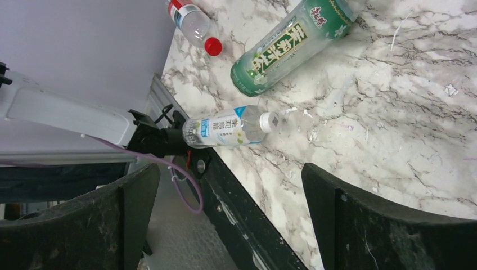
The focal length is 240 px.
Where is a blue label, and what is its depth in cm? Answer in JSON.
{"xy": [204, 126], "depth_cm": 42.7}
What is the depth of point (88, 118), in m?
0.41
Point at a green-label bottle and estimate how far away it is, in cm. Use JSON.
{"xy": [316, 23], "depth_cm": 27.2}
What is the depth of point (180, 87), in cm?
62.6
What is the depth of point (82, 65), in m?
0.63
